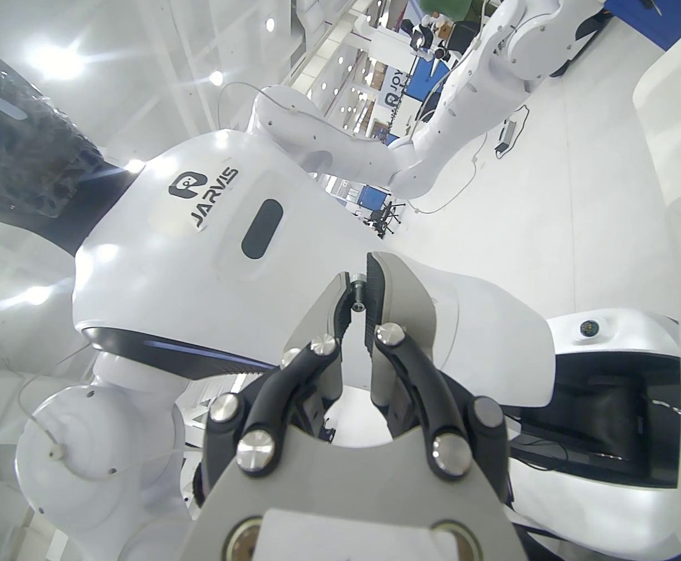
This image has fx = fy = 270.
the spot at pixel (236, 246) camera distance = 24.9 centimeters
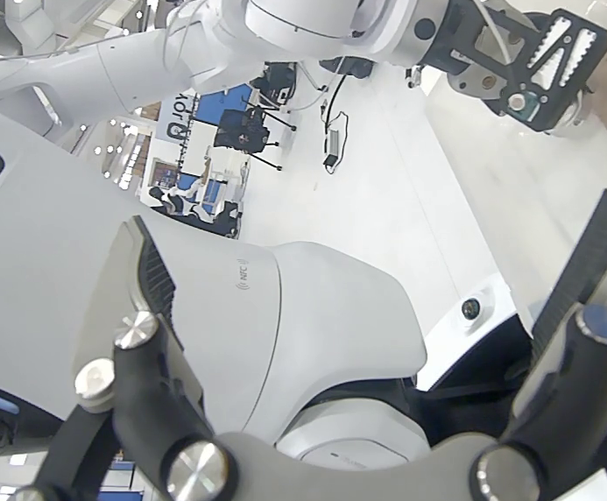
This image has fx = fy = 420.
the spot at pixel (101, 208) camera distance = 38.4 centimeters
